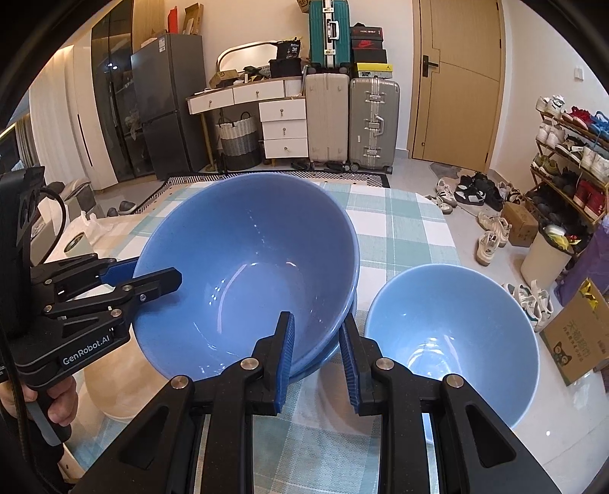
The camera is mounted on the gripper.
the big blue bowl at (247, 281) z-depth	21 cm
